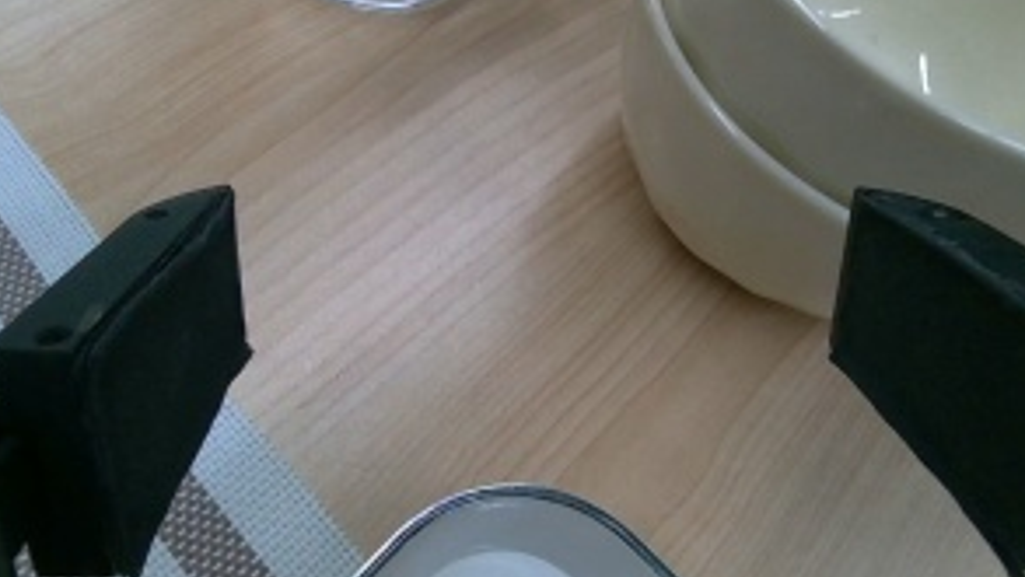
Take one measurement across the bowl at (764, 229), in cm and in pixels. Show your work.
Physical size ~ 8.0 cm
Edges: (629, 14), (818, 317)
Size in pixels = sqrt((818 - 629)**2 + (317 - 14)**2) = 357 px
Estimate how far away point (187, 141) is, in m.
0.195
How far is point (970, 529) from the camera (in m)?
0.173
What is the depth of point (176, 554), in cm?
14.3
